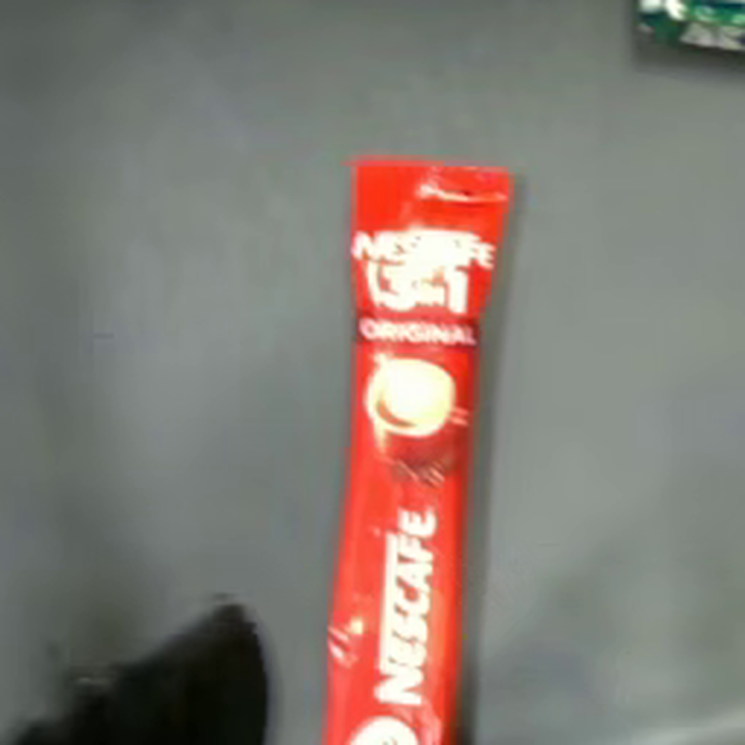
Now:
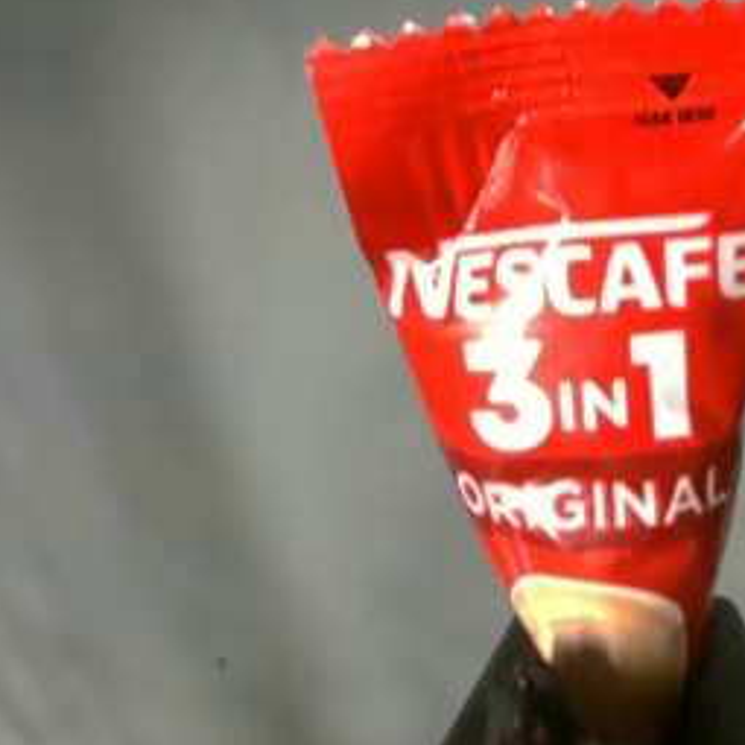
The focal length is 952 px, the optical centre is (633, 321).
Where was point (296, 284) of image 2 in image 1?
[202, 293]
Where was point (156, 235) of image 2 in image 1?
[84, 239]
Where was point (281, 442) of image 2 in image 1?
[159, 430]
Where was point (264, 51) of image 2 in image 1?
[214, 106]
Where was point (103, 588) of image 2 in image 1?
out of view
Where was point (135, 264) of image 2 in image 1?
[59, 262]
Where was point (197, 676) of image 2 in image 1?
[21, 662]
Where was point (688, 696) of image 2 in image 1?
on the gripper
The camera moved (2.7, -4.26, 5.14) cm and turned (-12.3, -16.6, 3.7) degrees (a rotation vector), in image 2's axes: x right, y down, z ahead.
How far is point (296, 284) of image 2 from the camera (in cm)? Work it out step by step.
In image 1: (202, 293)
Lens distortion: small
Corrected for the turn = (202, 293) rotated by (12.3, 16.6, -3.7) degrees = (490, 112)
Shift in x = 490 - 296 = 194 px
Pixels from centre = 490 - 633 = -143 px
Depth = (focal length × move right - pixels from centre × move ahead) / shift = (952 × 2.7 - (-143) × 5.14) / 194 = (2570.4 - (-735.02)) / 194 = 3305.42 / 194 = 17.0 cm
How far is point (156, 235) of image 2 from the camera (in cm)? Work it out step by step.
In image 1: (84, 239)
Lens distortion: small
Corrected for the turn = (84, 239) rotated by (12.3, 16.6, -3.7) degrees = (385, 72)
Shift in x = 385 - 156 = 229 px
Pixels from centre = 385 - 633 = -248 px
Depth = (focal length × move right - pixels from centre × move ahead) / shift = (952 × 2.7 - (-248) × 5.14) / 229 = (2570.4 - (-1274.72)) / 229 = 3845.12 / 229 = 16.8 cm
